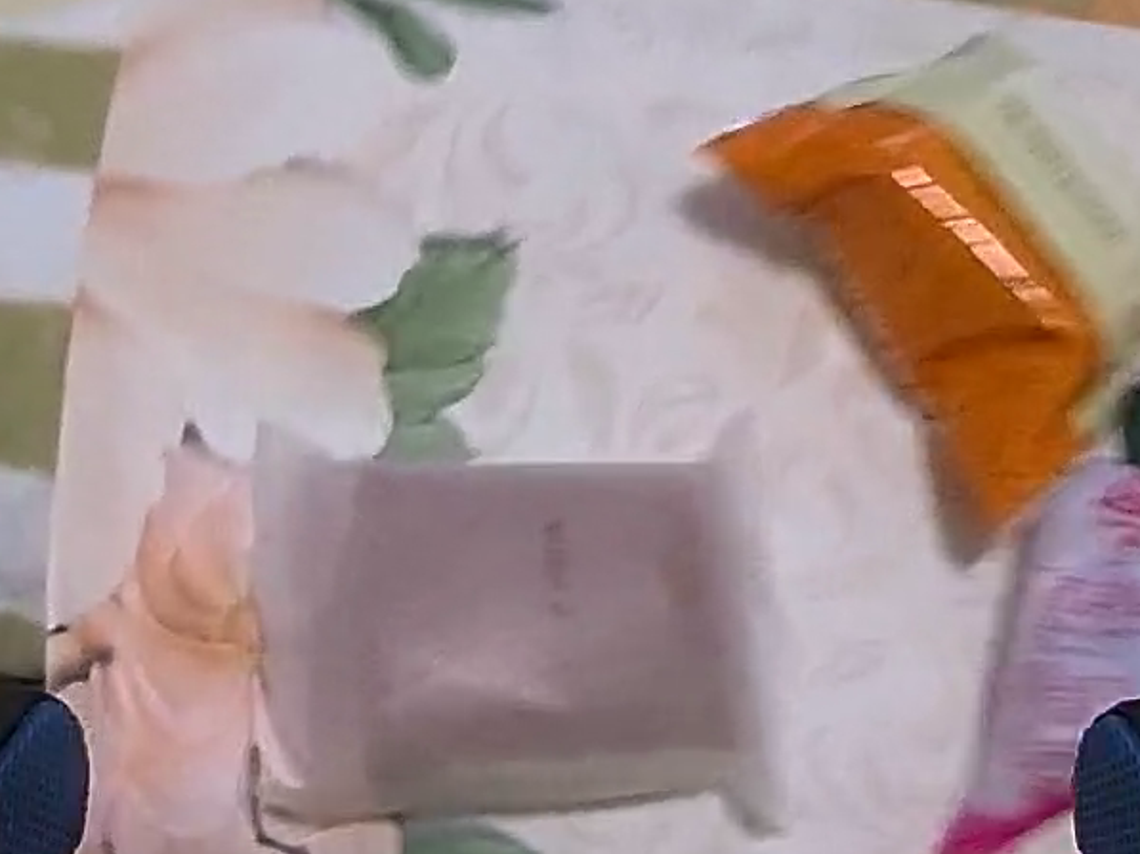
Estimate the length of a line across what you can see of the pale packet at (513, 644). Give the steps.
Physical size ~ 7.1 cm
Edges: (512, 814), (515, 464)
Apparent size = sqrt((515 - 512)**2 + (814 - 464)**2) = 350 px
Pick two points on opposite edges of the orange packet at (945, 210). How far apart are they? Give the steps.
Physical size ~ 10.4 cm
Edges: (862, 83), (1101, 445)
Apparent size = sqrt((1101 - 862)**2 + (445 - 83)**2) = 434 px
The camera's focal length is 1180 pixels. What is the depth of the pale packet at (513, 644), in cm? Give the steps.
Distance from the camera = focal length * physical size / apparent size = 1180 * 7.1 / 350 = 23.9 cm
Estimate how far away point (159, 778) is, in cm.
21.2
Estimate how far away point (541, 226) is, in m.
0.285
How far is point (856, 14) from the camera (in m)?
0.349
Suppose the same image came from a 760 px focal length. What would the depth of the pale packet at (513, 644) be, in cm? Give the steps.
Distance from the camera = focal length * physical size / apparent size = 760 * 7.1 / 350 = 15.4 cm
